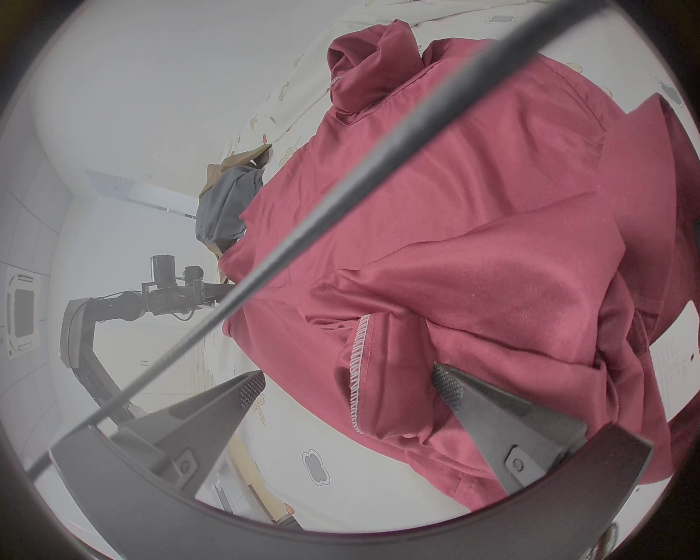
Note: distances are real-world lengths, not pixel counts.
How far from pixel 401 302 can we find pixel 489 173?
9.0 centimetres

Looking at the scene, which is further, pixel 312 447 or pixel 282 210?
pixel 282 210

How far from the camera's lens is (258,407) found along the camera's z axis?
0.868 feet

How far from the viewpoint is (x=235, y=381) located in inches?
2.76

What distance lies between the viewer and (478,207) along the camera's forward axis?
0.087 metres

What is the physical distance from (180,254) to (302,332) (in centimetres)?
346.6

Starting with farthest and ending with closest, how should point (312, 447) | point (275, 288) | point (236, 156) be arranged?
point (236, 156), point (275, 288), point (312, 447)

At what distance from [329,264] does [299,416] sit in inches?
6.70

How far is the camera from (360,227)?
0.156 m

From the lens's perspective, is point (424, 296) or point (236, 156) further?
point (236, 156)

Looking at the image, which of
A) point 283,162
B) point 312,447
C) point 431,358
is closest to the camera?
point 431,358

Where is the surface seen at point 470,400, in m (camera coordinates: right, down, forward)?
(0.049, 0.048, 0.061)

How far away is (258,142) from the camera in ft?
2.113

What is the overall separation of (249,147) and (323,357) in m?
0.980

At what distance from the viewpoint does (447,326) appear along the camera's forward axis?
0.312 ft

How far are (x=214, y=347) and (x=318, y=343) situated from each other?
2.478 feet

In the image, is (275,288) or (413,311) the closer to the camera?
(413,311)

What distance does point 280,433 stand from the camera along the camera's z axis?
0.678 ft

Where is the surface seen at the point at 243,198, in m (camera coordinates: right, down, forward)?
(-0.297, -0.230, 0.460)

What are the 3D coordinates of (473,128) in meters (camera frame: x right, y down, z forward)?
(0.080, -0.098, 0.087)

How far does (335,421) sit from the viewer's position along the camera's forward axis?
0.410 feet

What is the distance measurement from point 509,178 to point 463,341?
3.64 inches

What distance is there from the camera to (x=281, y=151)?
43.1 cm
